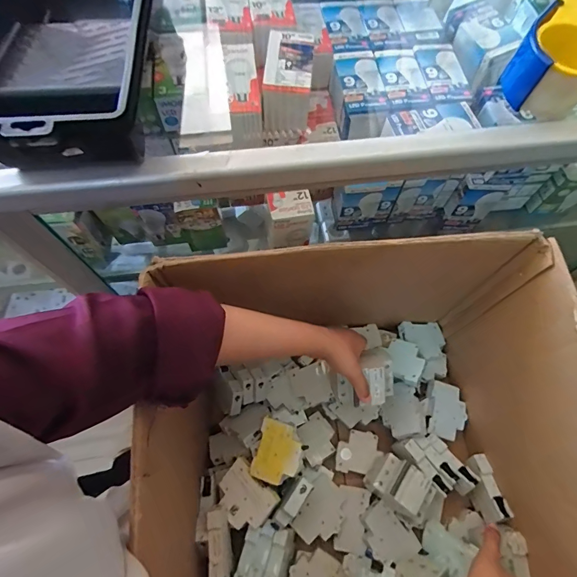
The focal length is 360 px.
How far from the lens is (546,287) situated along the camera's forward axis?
0.390 meters

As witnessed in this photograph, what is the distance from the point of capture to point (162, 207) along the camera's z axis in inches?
20.66

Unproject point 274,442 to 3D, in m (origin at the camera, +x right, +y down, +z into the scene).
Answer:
(-0.021, 0.222, 0.524)

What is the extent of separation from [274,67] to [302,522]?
0.626 meters

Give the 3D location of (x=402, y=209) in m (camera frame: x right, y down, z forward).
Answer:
(0.191, -0.133, 0.611)

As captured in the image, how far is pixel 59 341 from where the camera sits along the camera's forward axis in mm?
285

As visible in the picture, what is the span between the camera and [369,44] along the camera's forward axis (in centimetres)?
56.7

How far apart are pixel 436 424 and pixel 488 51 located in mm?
571

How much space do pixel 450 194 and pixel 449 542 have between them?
20.38 inches

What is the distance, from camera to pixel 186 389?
32.3cm

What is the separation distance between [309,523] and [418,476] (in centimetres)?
17.1

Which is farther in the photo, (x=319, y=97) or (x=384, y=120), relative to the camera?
(x=319, y=97)

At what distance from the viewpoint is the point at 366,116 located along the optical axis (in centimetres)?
51.2

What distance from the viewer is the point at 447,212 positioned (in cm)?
63.1

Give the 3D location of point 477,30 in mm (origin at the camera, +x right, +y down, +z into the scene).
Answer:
(288, -392, 554)

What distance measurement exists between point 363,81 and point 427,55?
0.120 m

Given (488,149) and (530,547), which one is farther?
(530,547)

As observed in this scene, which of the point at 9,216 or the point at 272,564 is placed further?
the point at 272,564

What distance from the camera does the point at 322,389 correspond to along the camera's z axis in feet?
1.863

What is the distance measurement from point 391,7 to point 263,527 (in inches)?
32.61

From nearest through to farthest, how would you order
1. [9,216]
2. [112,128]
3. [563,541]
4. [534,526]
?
[112,128] → [9,216] → [563,541] → [534,526]

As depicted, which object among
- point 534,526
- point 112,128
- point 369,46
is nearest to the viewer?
point 112,128

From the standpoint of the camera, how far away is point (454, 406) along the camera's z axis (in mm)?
600
